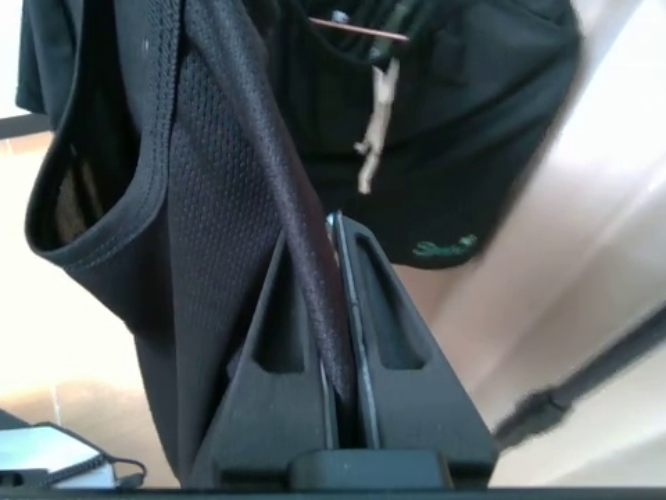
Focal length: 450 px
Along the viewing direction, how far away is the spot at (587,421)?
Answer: around 71.3 cm
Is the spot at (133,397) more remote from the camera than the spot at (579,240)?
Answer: yes
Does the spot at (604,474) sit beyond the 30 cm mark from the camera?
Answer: yes
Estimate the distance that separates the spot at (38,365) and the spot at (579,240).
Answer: around 113.7 cm
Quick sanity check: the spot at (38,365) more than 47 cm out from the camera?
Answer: yes
